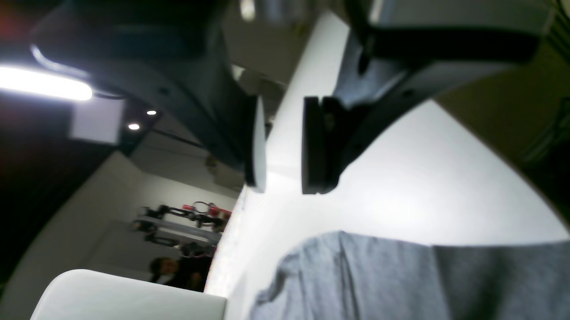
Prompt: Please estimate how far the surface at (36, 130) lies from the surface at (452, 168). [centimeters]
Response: 435 cm

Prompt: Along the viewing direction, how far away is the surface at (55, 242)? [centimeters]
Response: 300 cm

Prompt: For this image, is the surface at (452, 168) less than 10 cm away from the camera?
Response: no

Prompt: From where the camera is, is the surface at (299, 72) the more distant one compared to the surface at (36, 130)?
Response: no

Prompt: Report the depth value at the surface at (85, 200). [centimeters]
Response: 341 cm

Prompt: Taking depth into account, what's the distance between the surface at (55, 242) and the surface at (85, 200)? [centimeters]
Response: 62 cm

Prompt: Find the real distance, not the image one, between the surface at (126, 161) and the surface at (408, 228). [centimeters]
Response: 469 cm

